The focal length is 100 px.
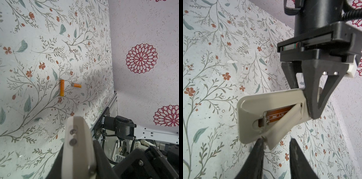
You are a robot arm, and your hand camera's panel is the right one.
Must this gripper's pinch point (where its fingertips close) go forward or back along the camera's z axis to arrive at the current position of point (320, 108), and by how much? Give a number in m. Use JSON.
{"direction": "forward", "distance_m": 0.042}

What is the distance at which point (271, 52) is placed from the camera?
15.53 inches

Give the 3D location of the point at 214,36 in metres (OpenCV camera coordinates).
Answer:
(-0.153, -0.132, 0.268)

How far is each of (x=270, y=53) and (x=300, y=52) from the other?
0.292m

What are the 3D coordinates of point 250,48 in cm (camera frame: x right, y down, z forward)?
(-7.1, -12.6, 33.2)

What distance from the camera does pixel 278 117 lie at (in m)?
0.121

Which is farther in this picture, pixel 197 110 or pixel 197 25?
pixel 197 25

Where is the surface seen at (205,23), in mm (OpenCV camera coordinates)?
(-174, -161, 266)

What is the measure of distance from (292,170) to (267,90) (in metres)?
0.247

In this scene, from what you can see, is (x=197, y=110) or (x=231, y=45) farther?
(x=231, y=45)

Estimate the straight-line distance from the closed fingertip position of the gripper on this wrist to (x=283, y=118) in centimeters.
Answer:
2.9

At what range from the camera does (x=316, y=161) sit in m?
0.344

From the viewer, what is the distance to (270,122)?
4.53 inches

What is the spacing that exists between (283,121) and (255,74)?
21.8 cm

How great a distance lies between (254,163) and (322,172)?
0.399m

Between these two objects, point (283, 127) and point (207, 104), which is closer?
point (283, 127)

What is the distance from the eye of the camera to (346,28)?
0.081m

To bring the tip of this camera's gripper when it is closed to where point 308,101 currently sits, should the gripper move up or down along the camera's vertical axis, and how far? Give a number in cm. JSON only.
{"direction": "up", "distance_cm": 3.4}

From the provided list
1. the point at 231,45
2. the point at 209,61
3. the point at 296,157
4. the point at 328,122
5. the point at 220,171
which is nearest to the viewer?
the point at 296,157

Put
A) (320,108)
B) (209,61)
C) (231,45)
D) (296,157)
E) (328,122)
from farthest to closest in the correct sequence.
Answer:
1. (328,122)
2. (231,45)
3. (209,61)
4. (320,108)
5. (296,157)

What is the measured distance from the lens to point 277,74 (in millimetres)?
372

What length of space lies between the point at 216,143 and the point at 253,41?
0.304 m

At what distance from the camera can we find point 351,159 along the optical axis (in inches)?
19.61

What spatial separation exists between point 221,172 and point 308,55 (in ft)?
0.757

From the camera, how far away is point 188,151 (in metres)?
0.171

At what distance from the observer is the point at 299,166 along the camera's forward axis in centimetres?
6.3

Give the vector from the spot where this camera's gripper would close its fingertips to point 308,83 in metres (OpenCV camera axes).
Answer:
(0.040, -0.055, 0.020)
